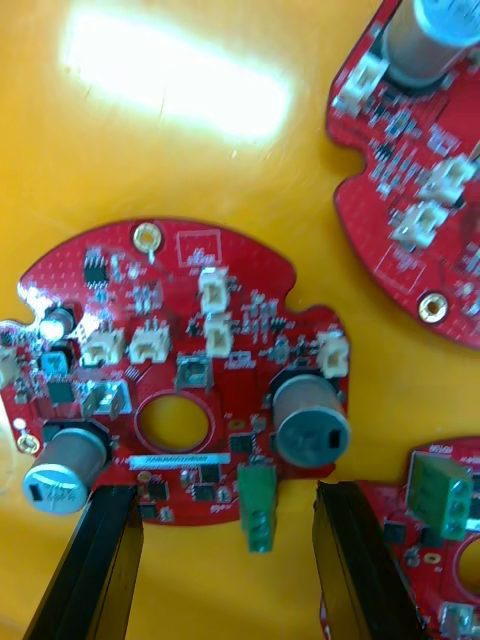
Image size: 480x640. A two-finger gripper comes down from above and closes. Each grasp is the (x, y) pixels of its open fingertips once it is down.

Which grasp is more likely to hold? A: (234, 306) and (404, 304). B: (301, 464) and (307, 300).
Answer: B

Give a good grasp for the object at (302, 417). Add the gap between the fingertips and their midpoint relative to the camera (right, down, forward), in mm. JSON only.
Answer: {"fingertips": [[227, 385], [384, 391]], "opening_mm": 38, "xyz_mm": [18, 19, 95]}

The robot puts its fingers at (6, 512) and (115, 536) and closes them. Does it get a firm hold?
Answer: No

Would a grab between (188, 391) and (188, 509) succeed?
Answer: No

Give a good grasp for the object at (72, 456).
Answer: [[4, 426], [138, 486]]

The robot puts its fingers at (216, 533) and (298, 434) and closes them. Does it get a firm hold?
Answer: No

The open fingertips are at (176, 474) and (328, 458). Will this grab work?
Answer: No

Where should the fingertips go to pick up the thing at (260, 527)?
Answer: [[199, 502], [312, 501]]

